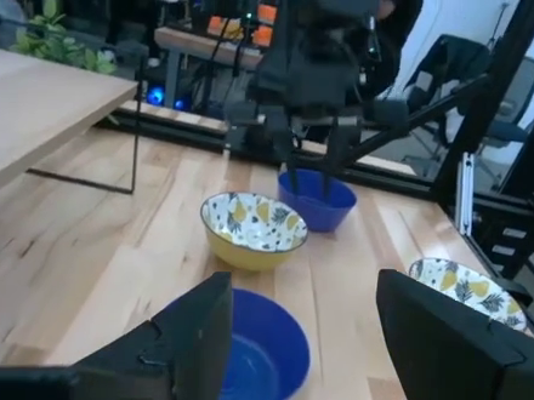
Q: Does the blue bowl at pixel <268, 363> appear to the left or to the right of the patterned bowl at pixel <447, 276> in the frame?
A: left
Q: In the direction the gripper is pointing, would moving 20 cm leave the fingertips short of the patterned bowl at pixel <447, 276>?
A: yes
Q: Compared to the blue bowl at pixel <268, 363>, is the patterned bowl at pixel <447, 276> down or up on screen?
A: up
